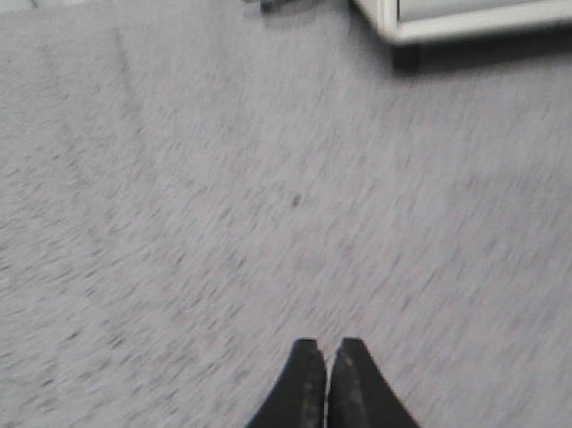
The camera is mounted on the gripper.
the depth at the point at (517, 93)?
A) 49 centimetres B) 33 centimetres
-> B)
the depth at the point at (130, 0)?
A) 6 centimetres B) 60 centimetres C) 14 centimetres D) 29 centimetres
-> B)
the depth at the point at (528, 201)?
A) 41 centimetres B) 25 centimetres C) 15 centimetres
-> B)
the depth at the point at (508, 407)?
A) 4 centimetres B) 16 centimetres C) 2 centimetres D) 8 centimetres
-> B)
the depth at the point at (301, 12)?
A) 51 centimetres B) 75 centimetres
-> A)
